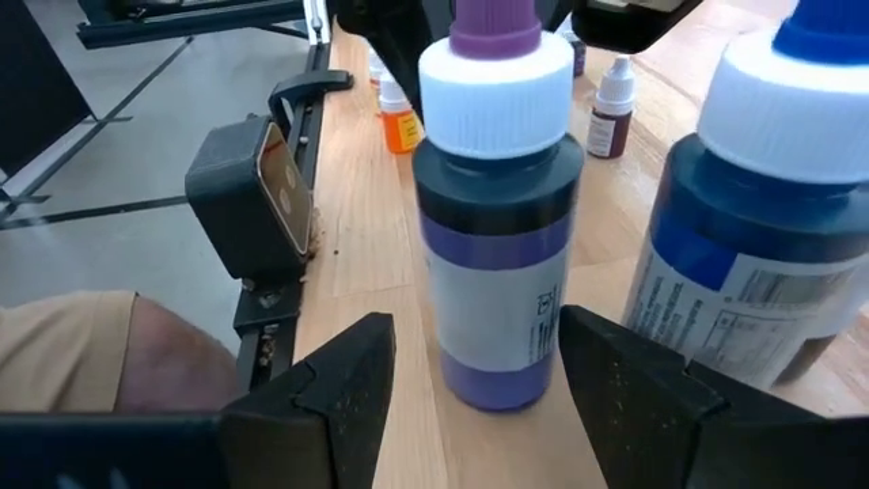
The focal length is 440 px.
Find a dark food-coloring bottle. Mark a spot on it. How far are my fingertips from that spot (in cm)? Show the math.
Where the fingertips would meet: at (480, 321), depth ≈ 10.9 cm
Dark food-coloring bottle: at (498, 155), depth ≈ 8.0 cm
Ahead = object depth − fingertip depth = 8.0 − 10.9 = -2.9 cm
Right of the fingertips ≈ 0.1 cm
Down from the fingertips ≈ -3.5 cm
Straight-line distance = √(ahead² + right² + down²) = √((-2.9)² + 0.1² + (-3.5)²) = 4.5 cm
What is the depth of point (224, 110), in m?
2.490
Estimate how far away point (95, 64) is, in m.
3.220
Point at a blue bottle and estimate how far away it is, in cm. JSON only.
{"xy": [752, 258], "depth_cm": 7.2}
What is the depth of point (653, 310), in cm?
9.3
